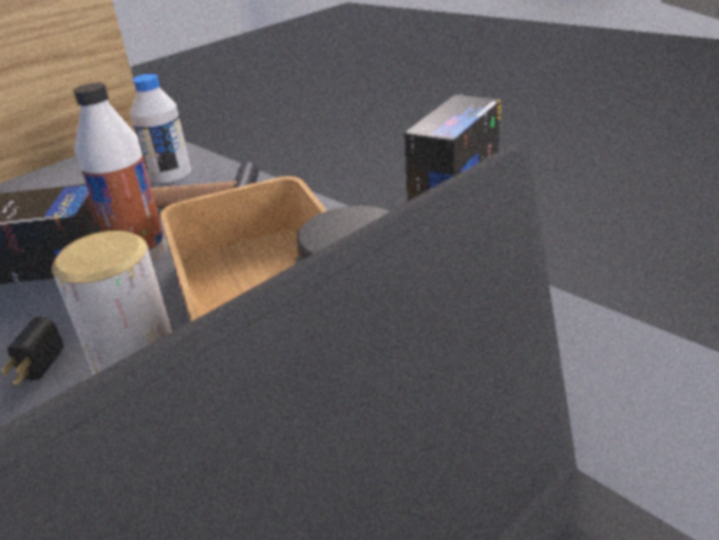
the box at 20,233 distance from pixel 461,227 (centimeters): 50.4
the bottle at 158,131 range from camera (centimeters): 80.1
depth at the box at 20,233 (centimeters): 62.5
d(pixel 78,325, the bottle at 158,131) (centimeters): 41.4
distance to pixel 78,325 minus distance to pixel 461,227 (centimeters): 15.2
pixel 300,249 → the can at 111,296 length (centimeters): 14.8
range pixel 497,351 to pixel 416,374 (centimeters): 5.9
